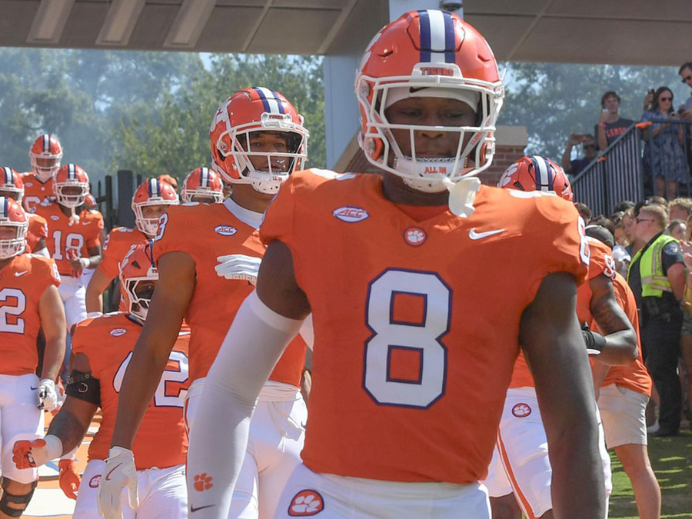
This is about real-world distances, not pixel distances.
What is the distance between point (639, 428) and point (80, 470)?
5272mm

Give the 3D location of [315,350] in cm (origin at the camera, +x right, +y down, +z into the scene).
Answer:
(-7, 20, 287)

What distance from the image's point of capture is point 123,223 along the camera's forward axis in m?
17.0

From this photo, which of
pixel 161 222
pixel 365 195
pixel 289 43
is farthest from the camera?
pixel 289 43

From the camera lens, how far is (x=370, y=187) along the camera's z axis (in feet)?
9.49

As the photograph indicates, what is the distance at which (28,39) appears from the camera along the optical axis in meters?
15.6

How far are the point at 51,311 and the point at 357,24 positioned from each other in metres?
8.00

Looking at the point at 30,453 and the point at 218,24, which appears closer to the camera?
the point at 30,453

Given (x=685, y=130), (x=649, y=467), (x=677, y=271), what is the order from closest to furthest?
1. (x=649, y=467)
2. (x=677, y=271)
3. (x=685, y=130)

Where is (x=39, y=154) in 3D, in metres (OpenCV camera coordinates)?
(-3.39, -1.17, 14.37)

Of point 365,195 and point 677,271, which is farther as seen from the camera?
point 677,271

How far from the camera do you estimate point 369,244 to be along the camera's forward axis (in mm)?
2781

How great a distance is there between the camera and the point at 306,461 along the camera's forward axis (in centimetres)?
286

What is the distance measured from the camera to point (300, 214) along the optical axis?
9.36 ft

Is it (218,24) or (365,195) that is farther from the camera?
(218,24)

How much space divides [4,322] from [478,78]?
5873 millimetres

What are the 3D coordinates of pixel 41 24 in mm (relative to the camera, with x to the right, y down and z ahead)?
(-3533, -2725, 15091)

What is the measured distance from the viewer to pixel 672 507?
8213mm

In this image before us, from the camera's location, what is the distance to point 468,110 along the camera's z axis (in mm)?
2937

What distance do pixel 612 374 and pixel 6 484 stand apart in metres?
3.41

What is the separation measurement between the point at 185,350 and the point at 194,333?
1.30m

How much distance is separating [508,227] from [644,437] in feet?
13.9

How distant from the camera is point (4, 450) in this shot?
25.3ft
